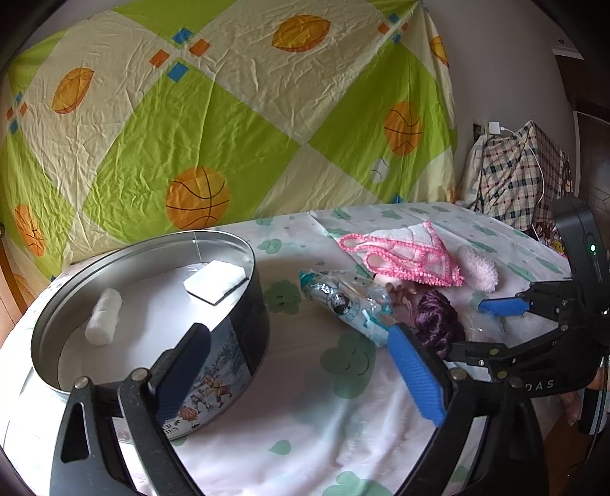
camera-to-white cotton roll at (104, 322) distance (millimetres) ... 180
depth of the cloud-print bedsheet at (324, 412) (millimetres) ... 135
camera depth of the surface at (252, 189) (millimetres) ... 497
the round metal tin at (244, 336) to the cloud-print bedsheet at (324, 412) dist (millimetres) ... 78
